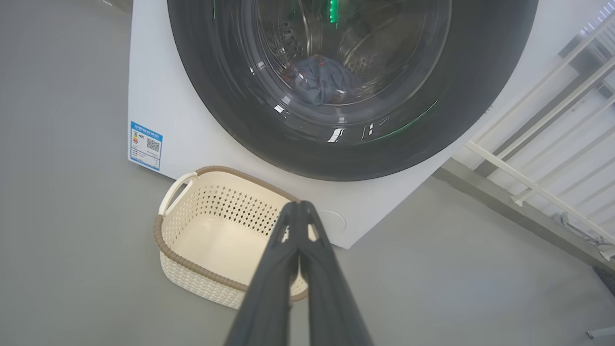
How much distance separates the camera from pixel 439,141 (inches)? I'd estimate 15.4 in.
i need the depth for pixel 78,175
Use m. Close to 0.500 m.
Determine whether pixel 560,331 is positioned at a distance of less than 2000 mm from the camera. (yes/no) yes
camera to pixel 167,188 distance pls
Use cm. I'd estimate 58.0 cm.
